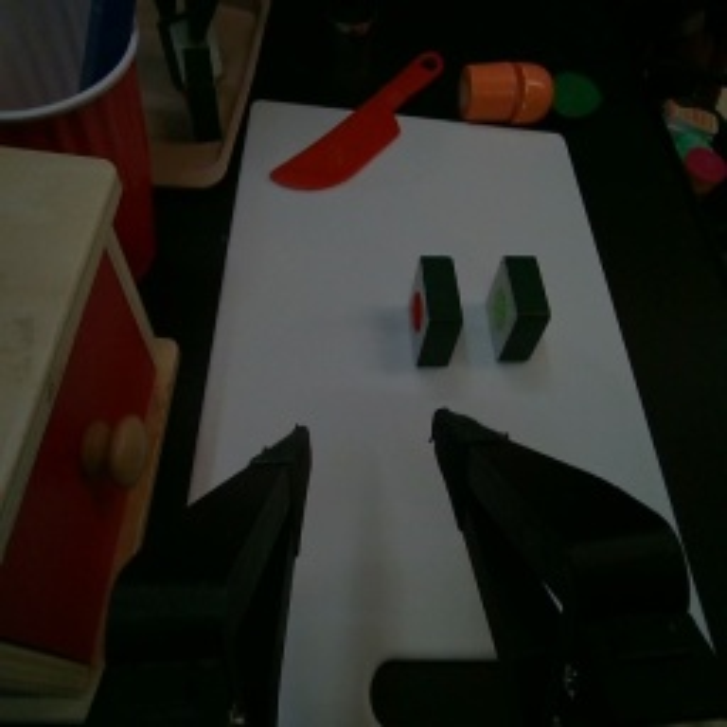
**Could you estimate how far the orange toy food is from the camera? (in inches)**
13.7 inches

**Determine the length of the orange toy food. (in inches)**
2.9 inches

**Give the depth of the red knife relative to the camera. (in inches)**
13.4 inches

